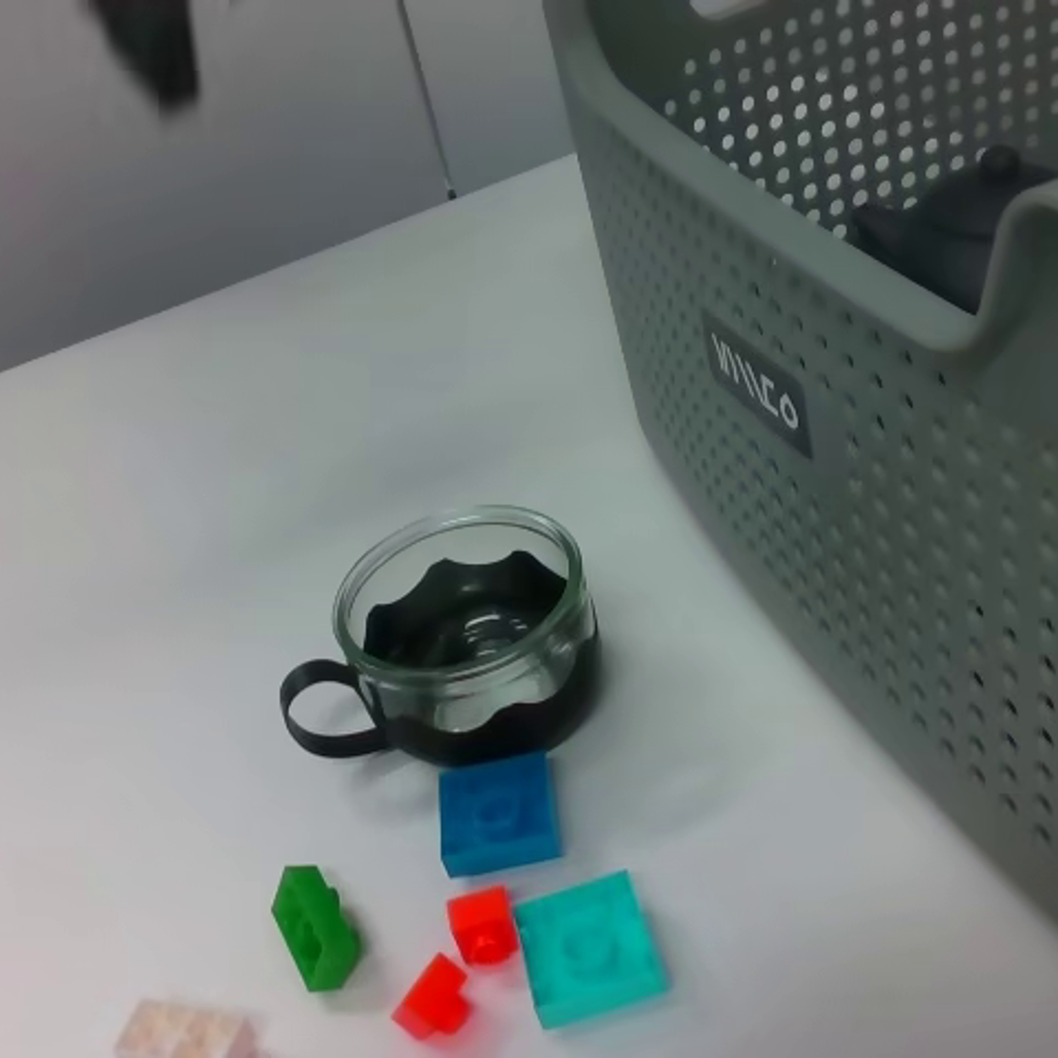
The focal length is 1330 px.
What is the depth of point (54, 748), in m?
0.45
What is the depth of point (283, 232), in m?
0.81
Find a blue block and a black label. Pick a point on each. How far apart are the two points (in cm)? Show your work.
Blue block: pixel (494, 805), depth: about 37.1 cm
Black label: pixel (743, 373), depth: about 34.1 cm
Offset across the image: about 13.3 cm
Depth offset = 37.1 - 34.1 = 3.0 cm
Total distance = sqrt(offset across the image^2 + depth offset^2) = sqrt(13.3^2 + 3.0^2) = 13.6 cm
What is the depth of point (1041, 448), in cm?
23.1
